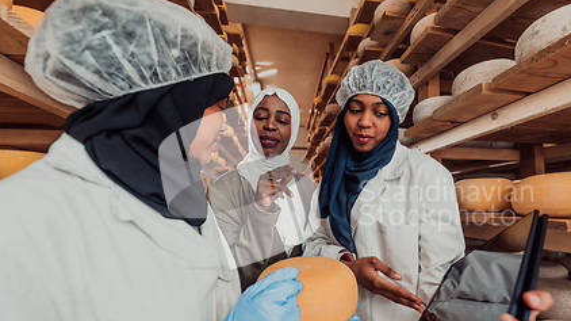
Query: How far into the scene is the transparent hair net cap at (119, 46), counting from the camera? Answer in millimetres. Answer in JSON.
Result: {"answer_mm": 429}
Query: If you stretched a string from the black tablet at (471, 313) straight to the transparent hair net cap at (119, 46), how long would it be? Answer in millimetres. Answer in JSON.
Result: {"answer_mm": 558}
